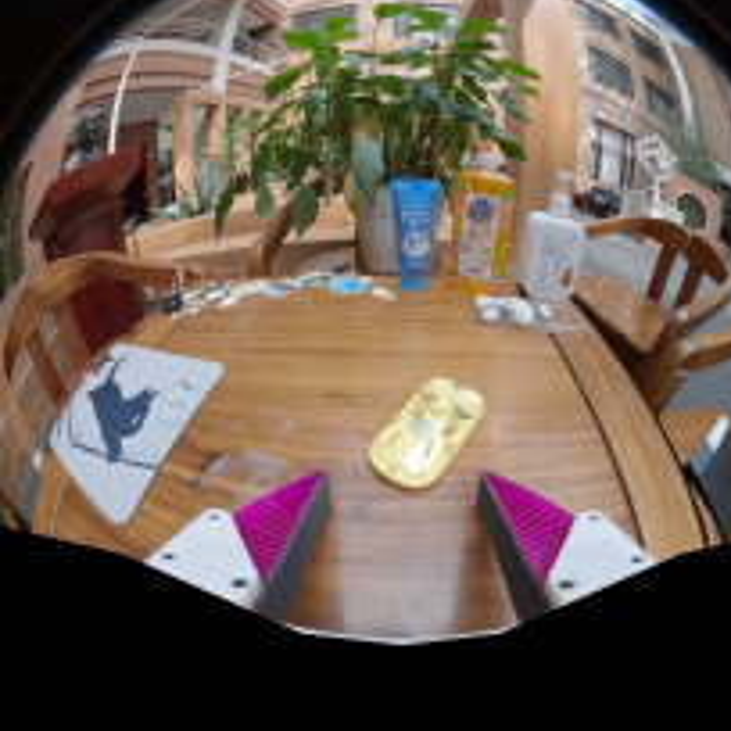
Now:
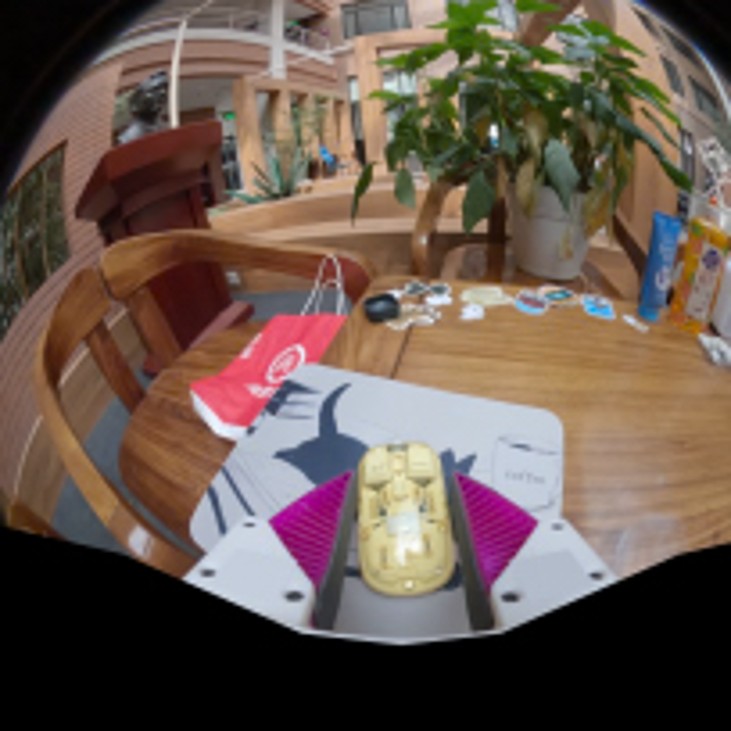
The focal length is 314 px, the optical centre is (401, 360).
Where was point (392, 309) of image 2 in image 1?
[178, 305]
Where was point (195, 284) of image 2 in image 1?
[113, 299]
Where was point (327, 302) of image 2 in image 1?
hidden
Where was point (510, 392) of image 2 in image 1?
[207, 353]
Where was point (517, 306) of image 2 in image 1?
[267, 292]
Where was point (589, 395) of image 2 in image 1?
[265, 353]
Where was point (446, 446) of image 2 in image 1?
[148, 386]
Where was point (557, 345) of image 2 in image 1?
[272, 318]
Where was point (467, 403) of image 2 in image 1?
[176, 360]
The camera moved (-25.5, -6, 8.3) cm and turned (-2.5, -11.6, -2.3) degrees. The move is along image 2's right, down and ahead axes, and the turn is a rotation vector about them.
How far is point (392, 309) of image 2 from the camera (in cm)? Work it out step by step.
Match in image 1: (178, 305)
Lens distortion: too large to triangulate
Estimated depth ≈ 36.9 cm
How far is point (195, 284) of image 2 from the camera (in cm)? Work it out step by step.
Match in image 1: (113, 299)
Lens distortion: too large to triangulate
Estimated depth ≈ 119.9 cm
